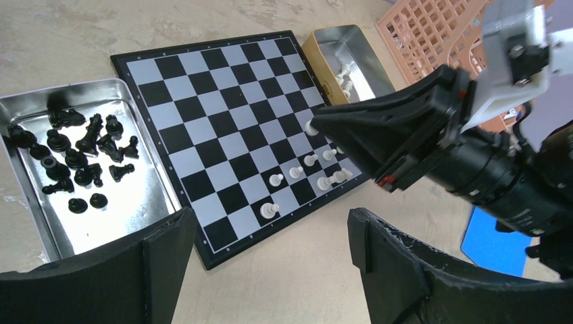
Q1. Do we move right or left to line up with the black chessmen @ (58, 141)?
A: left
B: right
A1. A

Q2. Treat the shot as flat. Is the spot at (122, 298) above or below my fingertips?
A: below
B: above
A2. A

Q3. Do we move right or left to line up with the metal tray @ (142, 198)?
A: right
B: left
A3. B

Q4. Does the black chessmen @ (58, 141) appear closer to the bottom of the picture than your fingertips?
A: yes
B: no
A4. B

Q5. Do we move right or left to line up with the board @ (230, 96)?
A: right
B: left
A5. B

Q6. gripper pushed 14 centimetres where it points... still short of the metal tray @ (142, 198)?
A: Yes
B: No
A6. B

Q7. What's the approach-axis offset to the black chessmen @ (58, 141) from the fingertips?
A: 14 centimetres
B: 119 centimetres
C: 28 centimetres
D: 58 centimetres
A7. A

